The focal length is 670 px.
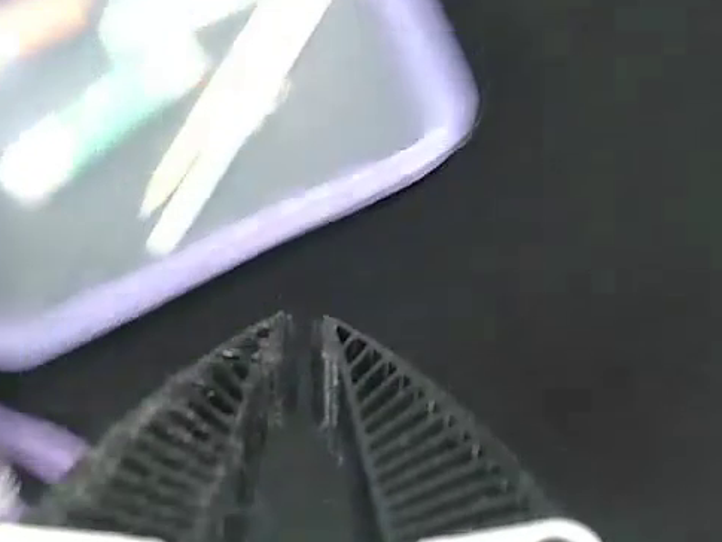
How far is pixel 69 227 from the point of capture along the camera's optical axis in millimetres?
264

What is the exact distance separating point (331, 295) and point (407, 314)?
34 mm

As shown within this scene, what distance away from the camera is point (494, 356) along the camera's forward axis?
0.304 meters

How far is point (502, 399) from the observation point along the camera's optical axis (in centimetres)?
30.7

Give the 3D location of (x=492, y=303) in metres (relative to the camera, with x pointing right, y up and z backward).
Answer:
(0.058, -0.014, -0.300)

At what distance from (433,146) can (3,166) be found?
17.1cm

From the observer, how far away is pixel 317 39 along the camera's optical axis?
27.0 cm

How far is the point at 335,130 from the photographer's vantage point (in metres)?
0.277

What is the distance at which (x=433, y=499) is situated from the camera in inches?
3.60

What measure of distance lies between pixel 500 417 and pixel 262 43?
19.2 cm

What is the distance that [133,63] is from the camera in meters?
0.259

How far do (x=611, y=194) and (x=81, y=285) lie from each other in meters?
0.229

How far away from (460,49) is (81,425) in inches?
8.67

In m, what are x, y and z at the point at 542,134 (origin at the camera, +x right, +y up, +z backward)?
(0.079, 0.059, -0.293)

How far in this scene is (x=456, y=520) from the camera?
0.088 metres

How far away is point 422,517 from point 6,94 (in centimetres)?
23.8

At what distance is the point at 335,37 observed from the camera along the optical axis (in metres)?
0.271

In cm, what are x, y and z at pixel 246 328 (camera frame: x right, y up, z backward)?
(-4.8, -2.4, -28.2)
